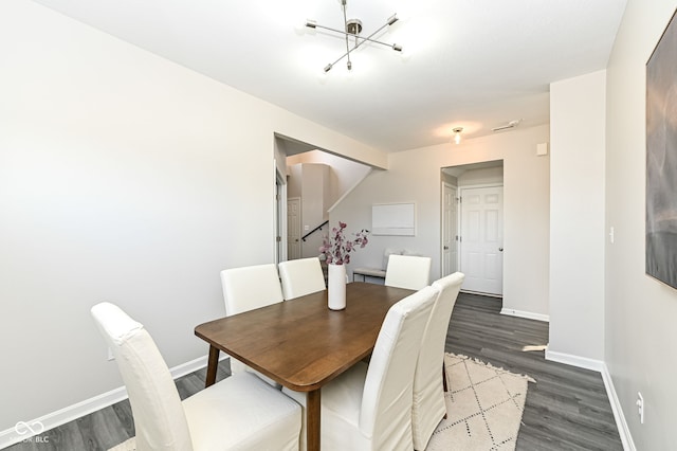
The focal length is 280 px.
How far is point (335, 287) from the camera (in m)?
1.897
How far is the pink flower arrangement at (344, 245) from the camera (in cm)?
191.6
